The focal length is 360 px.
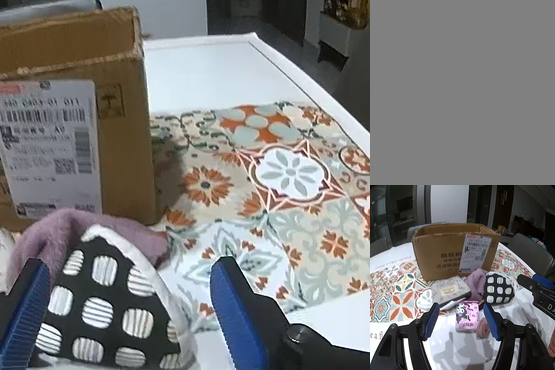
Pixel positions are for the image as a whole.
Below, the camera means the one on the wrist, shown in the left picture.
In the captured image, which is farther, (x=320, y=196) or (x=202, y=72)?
(x=202, y=72)

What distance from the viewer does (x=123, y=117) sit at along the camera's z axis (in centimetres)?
22.4

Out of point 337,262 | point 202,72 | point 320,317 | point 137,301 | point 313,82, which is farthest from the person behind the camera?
point 202,72

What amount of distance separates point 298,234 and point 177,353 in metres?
0.157

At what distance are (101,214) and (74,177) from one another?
0.043m

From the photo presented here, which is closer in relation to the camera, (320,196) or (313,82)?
(320,196)

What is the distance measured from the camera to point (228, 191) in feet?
1.091

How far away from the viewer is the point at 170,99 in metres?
0.473

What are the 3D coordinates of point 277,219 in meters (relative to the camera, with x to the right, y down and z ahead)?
(0.082, 0.030, 0.305)

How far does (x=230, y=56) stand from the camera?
0.598 m

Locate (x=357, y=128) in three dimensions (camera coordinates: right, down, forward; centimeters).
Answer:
(21.8, -6.8, 40.6)

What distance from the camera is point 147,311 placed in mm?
180

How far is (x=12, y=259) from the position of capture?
0.213 m

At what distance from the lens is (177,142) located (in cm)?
39.5

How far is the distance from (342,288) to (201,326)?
113 mm

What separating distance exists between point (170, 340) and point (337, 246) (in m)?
0.171

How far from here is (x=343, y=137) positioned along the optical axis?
40.1cm
